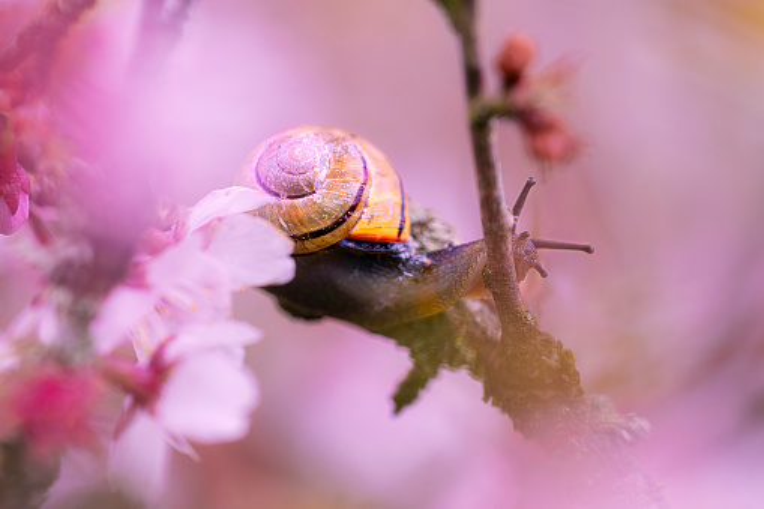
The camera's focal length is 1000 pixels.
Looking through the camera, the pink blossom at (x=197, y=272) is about 96 millimetres away.
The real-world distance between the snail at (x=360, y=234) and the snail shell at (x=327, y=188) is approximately 11 millimetres.
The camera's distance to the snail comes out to 138 millimetres.
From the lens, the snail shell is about 129 millimetres away.
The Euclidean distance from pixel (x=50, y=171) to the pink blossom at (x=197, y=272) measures 22 millimetres.
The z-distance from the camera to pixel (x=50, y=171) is 105 millimetres.
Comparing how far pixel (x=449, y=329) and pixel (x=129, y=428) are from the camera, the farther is pixel (x=449, y=329).
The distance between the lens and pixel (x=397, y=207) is 133 millimetres.
